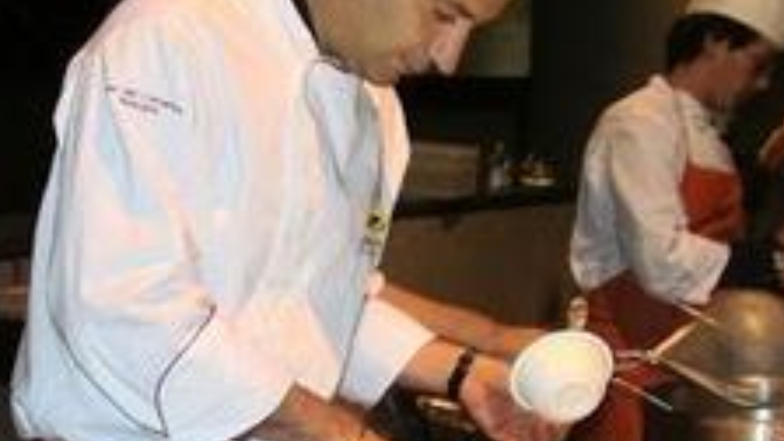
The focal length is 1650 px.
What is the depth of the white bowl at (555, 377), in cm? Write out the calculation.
Edge pixels: (508, 376), (613, 376)
True span ≈ 11.6 cm
Apparent span = 613 - 508 = 105 px
Depth = focal length * true span / apparent span = 1650 * 11.6 / 105 = 182.3 cm
